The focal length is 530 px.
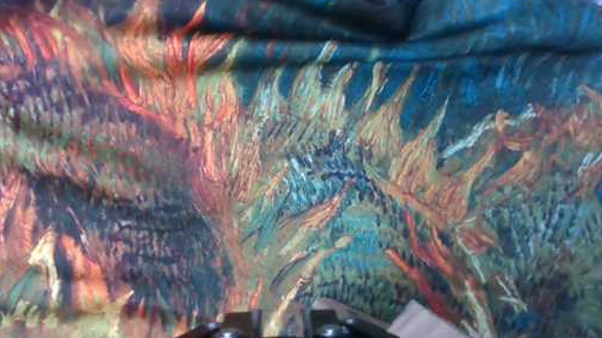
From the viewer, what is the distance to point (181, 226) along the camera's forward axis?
1.472ft

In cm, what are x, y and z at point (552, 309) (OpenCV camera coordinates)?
(24.0, 13.4, 51.8)

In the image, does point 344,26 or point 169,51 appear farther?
point 344,26

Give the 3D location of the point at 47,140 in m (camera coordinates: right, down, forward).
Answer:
(-0.201, -0.023, 0.422)

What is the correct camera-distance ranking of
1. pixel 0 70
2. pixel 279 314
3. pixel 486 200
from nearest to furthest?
1. pixel 0 70
2. pixel 279 314
3. pixel 486 200

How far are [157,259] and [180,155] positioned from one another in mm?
90

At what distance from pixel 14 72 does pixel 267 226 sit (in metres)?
0.238

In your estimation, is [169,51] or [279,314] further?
[279,314]

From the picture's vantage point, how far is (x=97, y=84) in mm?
429

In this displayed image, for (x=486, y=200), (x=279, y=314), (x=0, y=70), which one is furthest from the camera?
(x=486, y=200)

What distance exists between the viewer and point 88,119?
1.419 ft

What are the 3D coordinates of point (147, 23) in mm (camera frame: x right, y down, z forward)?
(-124, -118, 430)

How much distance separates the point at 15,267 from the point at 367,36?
0.345 meters

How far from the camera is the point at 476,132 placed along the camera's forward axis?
1.619ft

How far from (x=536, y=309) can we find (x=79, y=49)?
18.46 inches

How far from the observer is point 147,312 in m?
0.445

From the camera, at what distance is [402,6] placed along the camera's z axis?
429mm

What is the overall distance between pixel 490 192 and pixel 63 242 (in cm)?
37.7

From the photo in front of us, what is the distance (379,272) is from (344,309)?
48mm

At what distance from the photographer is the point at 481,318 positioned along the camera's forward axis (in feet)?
1.659

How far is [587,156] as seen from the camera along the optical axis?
1.686 ft

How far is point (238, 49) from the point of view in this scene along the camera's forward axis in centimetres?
42.5
